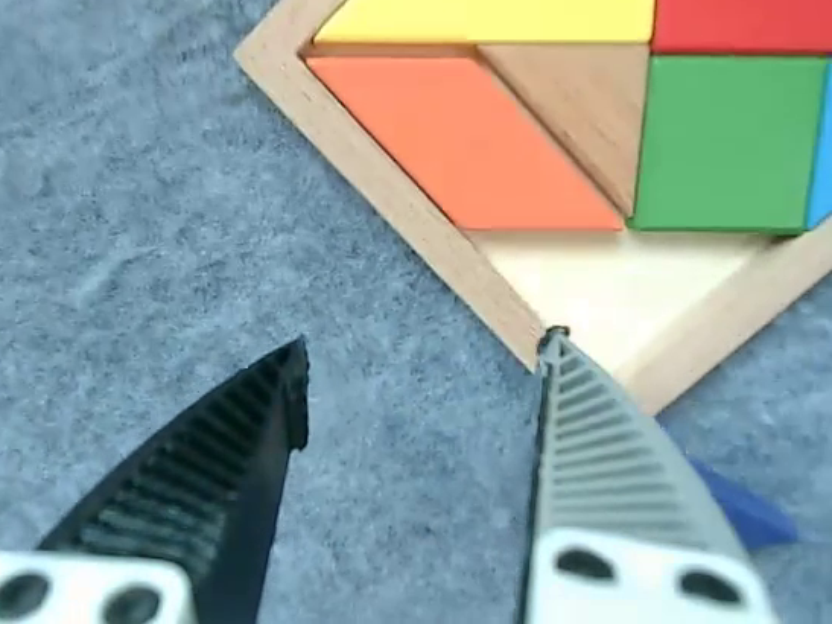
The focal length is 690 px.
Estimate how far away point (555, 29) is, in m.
0.140
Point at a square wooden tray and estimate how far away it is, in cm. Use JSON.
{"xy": [368, 160], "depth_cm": 15.2}
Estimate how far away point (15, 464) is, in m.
0.173
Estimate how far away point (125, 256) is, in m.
0.163
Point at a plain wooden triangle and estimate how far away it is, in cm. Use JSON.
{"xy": [581, 99], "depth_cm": 14.2}
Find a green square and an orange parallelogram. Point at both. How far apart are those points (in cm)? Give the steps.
Green square: pixel (718, 145), depth ≈ 14.1 cm
Orange parallelogram: pixel (467, 145), depth ≈ 14.6 cm
Difference across the image ≈ 5.0 cm
Depth difference = 14.6 − 14.1 = 0.5 cm
Straight-line distance = √(difference across the image² + depth difference²) = √(5.0² + 0.5²) = 5.0 cm
